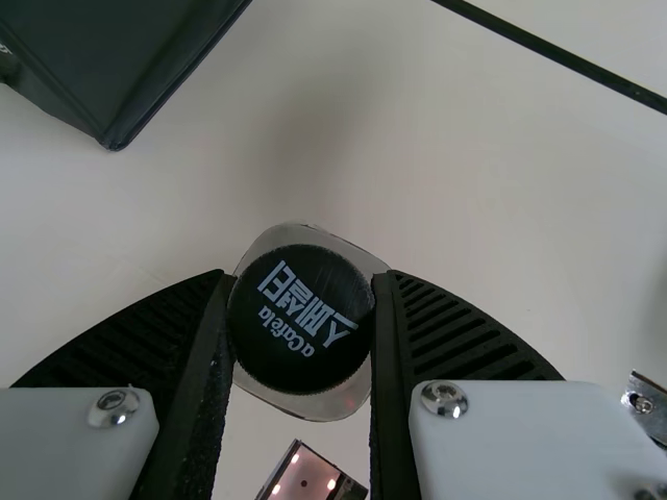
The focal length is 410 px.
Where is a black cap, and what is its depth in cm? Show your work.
Location: (302, 302)
Edges: (301, 245), (301, 393)
Size in pixels = 393 − 245 = 148 px
Actual size ≈ 3.9 cm
Depth = focal length × actual size / size in pixels = 410 × 3.9 / 148 = 10.8 cm
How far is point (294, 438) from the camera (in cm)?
27.3
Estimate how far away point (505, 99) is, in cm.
35.0
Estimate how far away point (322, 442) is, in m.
0.273
